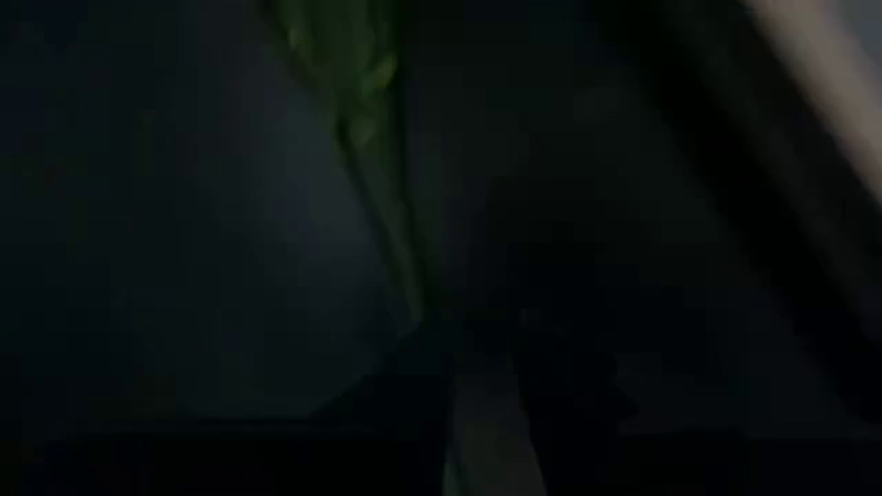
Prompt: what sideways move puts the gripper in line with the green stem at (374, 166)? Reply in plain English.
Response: Relative to the jaws, the side-to-side position of the green stem at (374, 166) is 1.3 inches to the left.

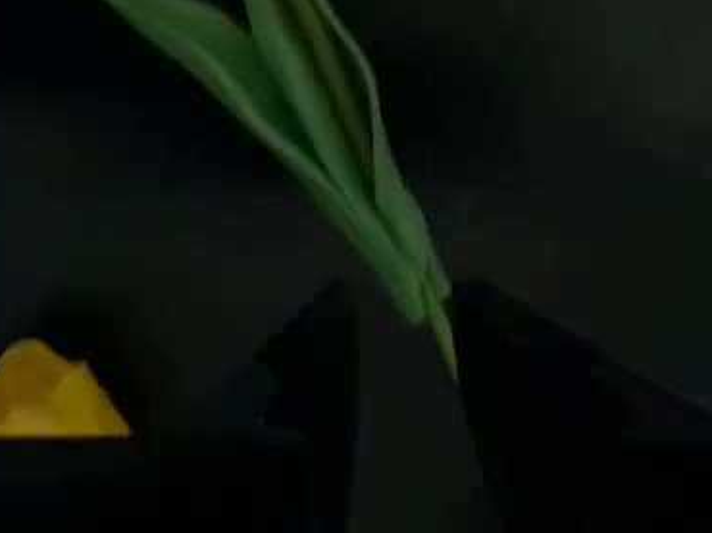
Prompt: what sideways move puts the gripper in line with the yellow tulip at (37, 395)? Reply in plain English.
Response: Relative to the jaws, the side-to-side position of the yellow tulip at (37, 395) is 2.8 inches to the left.

